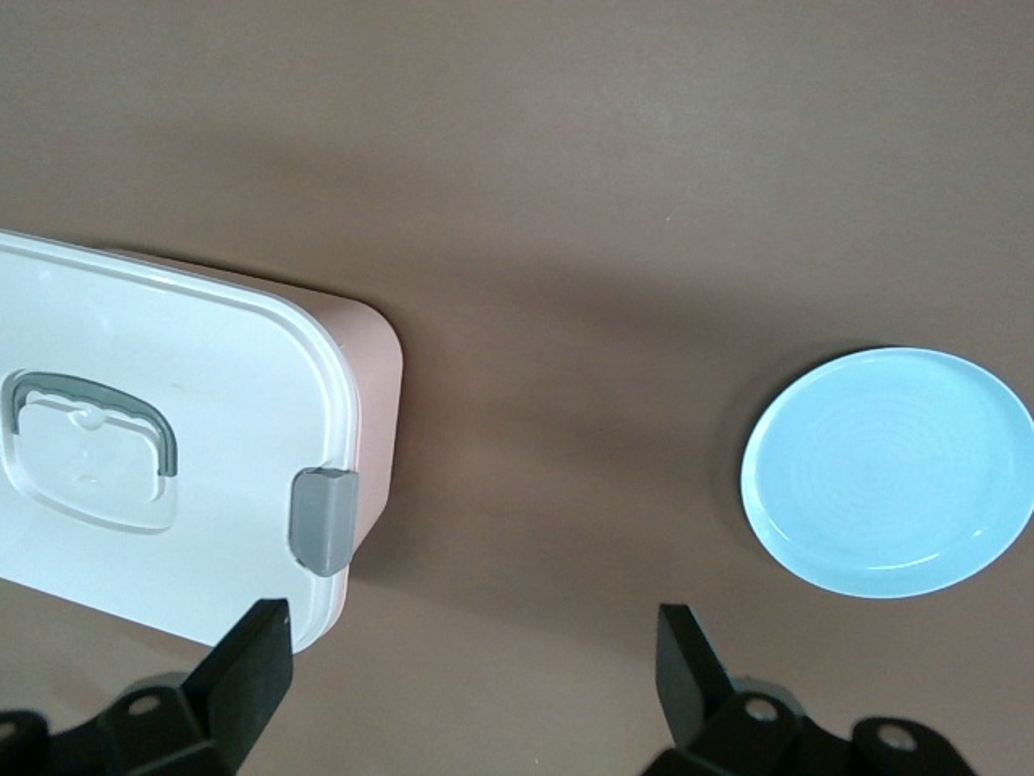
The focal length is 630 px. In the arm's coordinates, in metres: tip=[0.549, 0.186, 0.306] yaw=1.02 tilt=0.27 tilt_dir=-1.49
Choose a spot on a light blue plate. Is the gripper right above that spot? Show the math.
Light blue plate: at (889, 476)
Spot straight below the gripper: (595, 357)
Offset right in the image ≈ 0.207 m
Offset up in the image ≈ -0.077 m
Image right, in the arm's axes = (cos(yaw), sin(yaw)) = (cos(1.02), sin(1.02)) = (0.523, 0.852)
Image up, in the arm's axes = (-sin(yaw), cos(yaw)) = (-0.852, 0.523)
Move = offset right × image right + offset up × image up = 0.207 × (0.523, 0.852) + (-0.077) × (-0.852, 0.523) = (0.174, 0.136) m
Target = tip + move = (0.549, 0.186) + (0.174, 0.136) = (0.723, 0.322) m
Distance to move = √(0.174² + 0.136²) = 0.221 m
Lined up (within 0.02 m)? 0.221 ≥ 0.02, so no
